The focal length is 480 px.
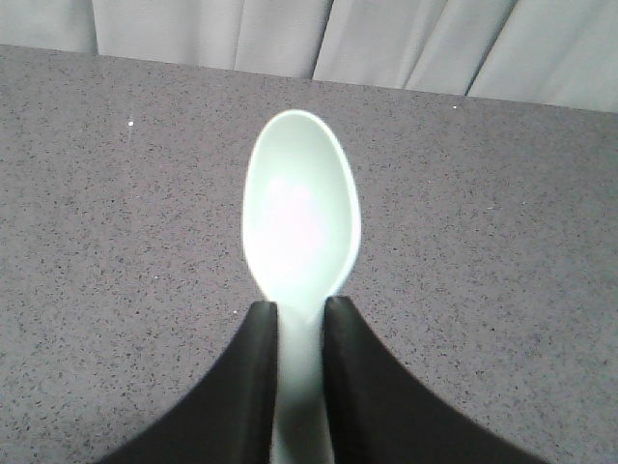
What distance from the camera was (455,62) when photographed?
2.120 ft

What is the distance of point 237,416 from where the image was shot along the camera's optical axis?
70 millimetres

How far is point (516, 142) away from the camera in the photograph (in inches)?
24.92

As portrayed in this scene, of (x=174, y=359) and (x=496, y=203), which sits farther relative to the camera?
(x=496, y=203)

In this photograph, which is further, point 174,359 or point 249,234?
point 174,359

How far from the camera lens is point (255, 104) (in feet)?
1.924

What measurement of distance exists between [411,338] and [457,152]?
0.908ft

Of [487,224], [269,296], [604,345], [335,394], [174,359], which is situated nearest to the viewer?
[335,394]

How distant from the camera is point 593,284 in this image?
0.497 m

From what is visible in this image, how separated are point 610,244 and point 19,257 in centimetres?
60.1

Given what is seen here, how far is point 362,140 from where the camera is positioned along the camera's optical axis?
58.1 cm

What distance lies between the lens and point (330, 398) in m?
0.104

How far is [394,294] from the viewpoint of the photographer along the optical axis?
1.462ft

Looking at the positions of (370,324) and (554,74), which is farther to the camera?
(554,74)

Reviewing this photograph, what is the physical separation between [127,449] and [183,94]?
55.3cm

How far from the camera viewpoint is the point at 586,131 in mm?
681

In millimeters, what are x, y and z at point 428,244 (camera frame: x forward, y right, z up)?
(492, 135, -33)

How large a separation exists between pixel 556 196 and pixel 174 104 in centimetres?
46.8

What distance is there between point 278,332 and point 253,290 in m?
0.317

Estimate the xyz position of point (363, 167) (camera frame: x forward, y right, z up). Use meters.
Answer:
(0.550, 0.076, 0.051)

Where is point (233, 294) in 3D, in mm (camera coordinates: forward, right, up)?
(415, -56, -71)

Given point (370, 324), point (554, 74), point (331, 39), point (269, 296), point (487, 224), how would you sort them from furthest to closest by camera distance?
point (554, 74) > point (331, 39) > point (487, 224) > point (370, 324) > point (269, 296)

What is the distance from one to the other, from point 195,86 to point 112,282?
0.284 metres
